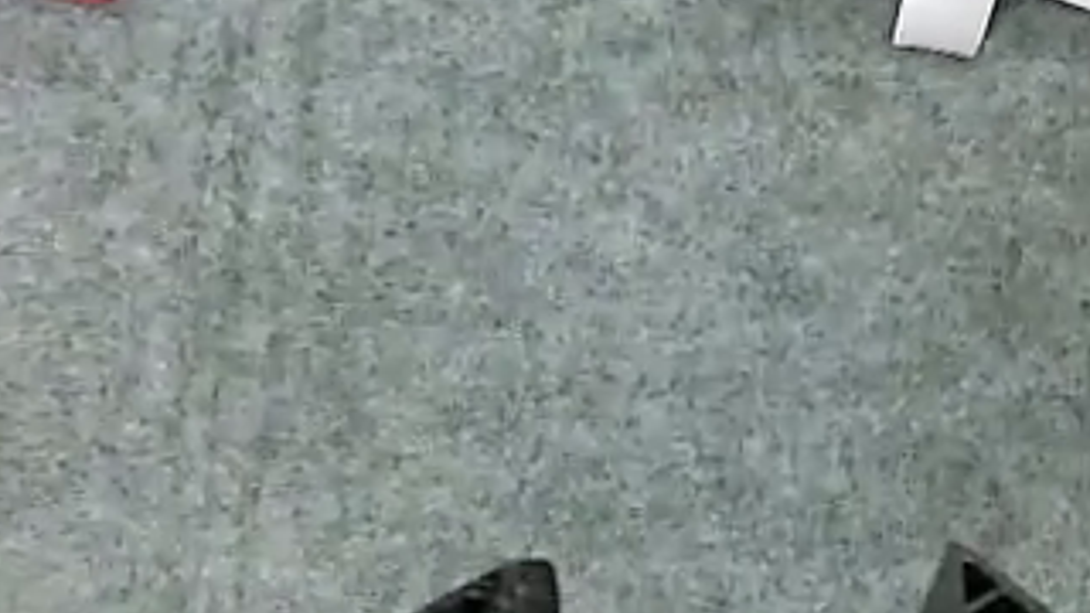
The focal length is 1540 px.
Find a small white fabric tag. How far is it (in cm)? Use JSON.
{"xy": [948, 5], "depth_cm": 25.2}
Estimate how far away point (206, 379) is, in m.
0.258
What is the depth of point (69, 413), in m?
0.258
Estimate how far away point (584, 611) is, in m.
0.253
